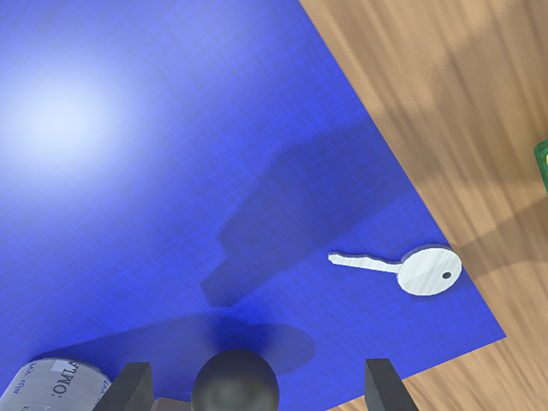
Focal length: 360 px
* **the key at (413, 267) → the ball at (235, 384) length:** 3.7 inches
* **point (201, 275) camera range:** 6.4 inches
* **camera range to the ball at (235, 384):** 6.2 inches
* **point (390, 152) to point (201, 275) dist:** 3.8 inches
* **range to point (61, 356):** 7.5 inches
